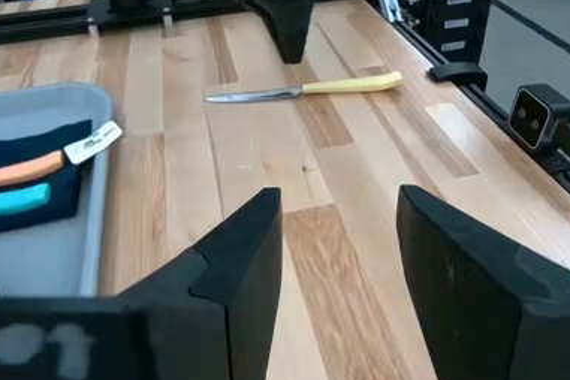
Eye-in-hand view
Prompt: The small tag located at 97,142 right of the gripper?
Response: no

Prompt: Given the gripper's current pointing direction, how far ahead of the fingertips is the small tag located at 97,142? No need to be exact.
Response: Around 12 in forward.

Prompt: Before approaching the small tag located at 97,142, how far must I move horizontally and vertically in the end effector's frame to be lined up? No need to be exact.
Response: It's 7 in left and 4 in down in the gripper's frame.

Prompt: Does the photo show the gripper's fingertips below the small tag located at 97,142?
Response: Yes.

